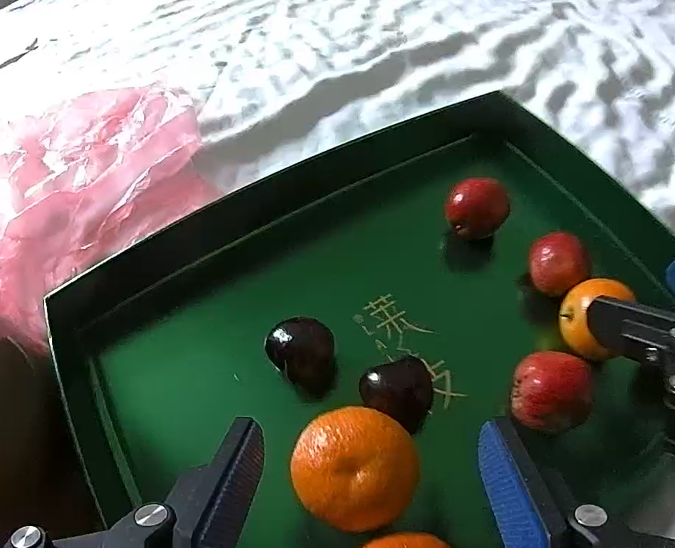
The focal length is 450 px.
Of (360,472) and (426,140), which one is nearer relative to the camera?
(360,472)

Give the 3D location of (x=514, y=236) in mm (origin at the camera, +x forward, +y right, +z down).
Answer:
(233, 96, -22)

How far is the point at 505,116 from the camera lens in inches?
10.69

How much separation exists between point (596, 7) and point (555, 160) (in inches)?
14.98

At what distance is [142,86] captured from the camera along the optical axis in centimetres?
35.1

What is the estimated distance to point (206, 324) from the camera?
8.34 inches

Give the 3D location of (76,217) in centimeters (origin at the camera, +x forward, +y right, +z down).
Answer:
(23.9, -15.8, -3.7)

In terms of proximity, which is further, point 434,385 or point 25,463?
point 434,385

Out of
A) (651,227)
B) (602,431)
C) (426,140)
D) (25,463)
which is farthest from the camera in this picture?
(426,140)

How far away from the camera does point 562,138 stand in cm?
23.8

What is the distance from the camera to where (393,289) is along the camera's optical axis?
0.22 metres

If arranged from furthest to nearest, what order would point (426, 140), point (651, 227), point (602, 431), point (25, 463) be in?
point (426, 140) > point (651, 227) > point (602, 431) > point (25, 463)

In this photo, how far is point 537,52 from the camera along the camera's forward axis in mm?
334

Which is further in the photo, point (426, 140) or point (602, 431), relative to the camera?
point (426, 140)

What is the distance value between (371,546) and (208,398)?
0.10 metres

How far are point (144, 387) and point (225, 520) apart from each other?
0.422ft

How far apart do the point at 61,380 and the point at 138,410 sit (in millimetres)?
40

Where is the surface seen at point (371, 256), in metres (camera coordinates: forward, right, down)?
(0.229, 0.017, -0.009)

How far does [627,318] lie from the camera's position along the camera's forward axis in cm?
14.3

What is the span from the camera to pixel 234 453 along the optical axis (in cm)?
10.1

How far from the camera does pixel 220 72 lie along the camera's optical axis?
348 millimetres

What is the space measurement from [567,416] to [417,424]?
0.202 feet

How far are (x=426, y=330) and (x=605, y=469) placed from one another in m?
0.10
